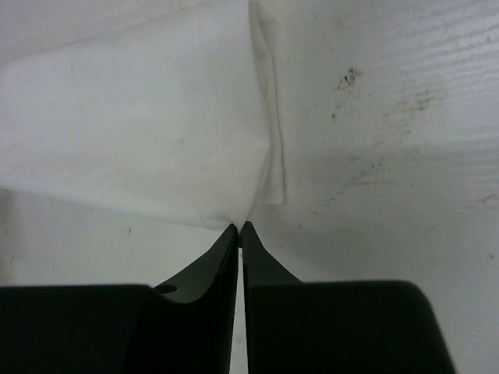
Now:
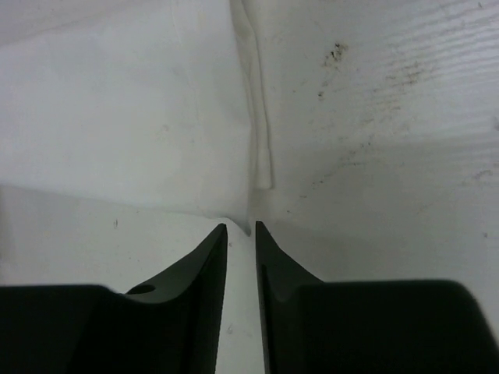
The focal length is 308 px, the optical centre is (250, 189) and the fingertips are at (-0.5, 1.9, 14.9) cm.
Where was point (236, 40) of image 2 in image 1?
[255, 60]
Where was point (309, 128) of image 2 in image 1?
[322, 148]
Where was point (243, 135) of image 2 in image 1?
[259, 151]
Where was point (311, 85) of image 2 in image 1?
[325, 106]
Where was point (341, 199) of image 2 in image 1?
[351, 217]
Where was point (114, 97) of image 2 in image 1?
[132, 111]
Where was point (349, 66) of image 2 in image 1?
[362, 91]
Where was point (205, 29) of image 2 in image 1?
[224, 51]
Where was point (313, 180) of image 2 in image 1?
[325, 197]
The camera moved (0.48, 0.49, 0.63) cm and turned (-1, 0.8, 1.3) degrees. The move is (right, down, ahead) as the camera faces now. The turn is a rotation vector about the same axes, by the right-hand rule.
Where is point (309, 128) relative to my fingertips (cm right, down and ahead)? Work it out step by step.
In image 1: (322, 148)
Lens distortion: small
Without the rotation = (322, 148) rotated by (1, -0.8, -1.3) degrees = (317, 141)
Disparity in y = 141 - 128 = 13 px
Pixels from centre = 141 - 189 = -48 px
Depth = (focal length * move down - pixels from centre * move ahead) / disparity = (308 * 0.49 - (-48) * 0.63) / 13 = (150.92 - (-30.24)) / 13 = 181.16 / 13 = 13.9 cm
Right of the camera = (x - centre x) * depth / focal length = (309 - 250) * 13.9 / 308 = 2.7 cm
Down from the camera = (y - centre y) * depth / focal length = (128 - 189) * 13.9 / 308 = -2.8 cm
Offset = (right, down, depth) - fingertips = (2.7, -2.8, 13.9) - (-0.5, 1.9, 14.9) = (3.2, -4.7, -1.0) cm
Between the fingers? no
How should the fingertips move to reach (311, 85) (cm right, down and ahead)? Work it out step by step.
In image 1: (325, 106)
Lens distortion: small
Without the rotation = (325, 106) rotated by (1, -0.8, -1.3) degrees = (319, 99)
Disparity in y = 99 - 85 = 14 px
Pixels from centre = 99 - 189 = -90 px
Depth = (focal length * move down - pixels from centre * move ahead) / disparity = (308 * 0.49 - (-90) * 0.63) / 14 = (150.92 - (-56.7)) / 14 = 207.62 / 14 = 14.8 cm
Right of the camera = (x - centre x) * depth / focal length = (311 - 250) * 14.8 / 308 = 2.9 cm
Down from the camera = (y - centre y) * depth / focal length = (85 - 189) * 14.8 / 308 = -5.0 cm
Offset = (right, down, depth) - fingertips = (2.9, -5.0, 14.8) - (-0.5, 1.9, 14.9) = (3.4, -6.9, -0.1) cm
Between the fingers? no
